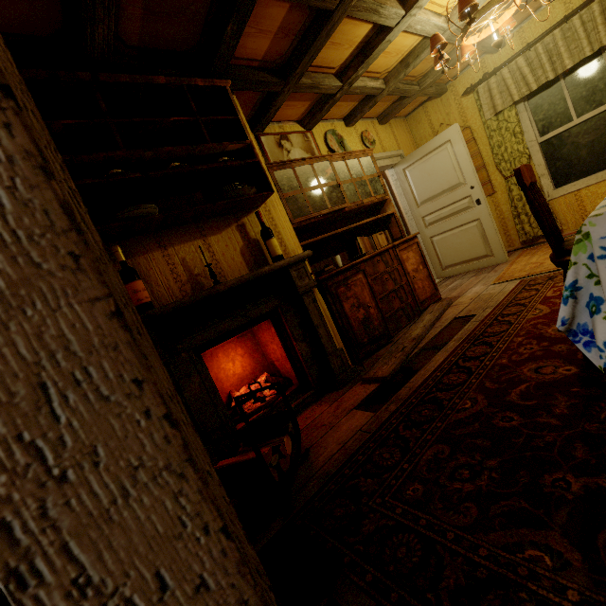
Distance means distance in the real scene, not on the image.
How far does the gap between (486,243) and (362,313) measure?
8.91 feet

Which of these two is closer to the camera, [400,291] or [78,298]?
[78,298]

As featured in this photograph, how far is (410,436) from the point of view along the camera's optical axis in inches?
64.6

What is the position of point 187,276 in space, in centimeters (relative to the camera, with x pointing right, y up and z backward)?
(-88, 20, -229)

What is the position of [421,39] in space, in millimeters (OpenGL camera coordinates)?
(1337, 2966, -3408)

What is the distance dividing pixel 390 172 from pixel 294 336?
3957 millimetres

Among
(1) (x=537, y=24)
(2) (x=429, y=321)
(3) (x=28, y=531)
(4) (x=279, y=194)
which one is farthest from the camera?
(1) (x=537, y=24)

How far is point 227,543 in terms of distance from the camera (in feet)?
1.55

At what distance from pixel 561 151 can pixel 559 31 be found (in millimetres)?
1393

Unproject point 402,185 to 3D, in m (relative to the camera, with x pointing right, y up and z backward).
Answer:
(1.69, 1.99, -5.12)

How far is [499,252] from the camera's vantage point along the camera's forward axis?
14.5 feet

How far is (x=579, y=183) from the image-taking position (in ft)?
13.6

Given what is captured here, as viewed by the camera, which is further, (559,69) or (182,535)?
(559,69)

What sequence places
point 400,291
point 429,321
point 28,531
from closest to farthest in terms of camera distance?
point 28,531 → point 429,321 → point 400,291

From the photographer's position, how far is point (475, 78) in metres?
4.55

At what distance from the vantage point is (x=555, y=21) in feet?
12.4

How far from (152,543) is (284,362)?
7.77 ft

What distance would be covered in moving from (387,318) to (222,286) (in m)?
1.99

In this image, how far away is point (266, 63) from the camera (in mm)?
2752

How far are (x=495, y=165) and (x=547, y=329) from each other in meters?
3.79

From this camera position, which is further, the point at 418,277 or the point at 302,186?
the point at 418,277

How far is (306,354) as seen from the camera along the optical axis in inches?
106

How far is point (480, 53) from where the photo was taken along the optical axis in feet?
14.3
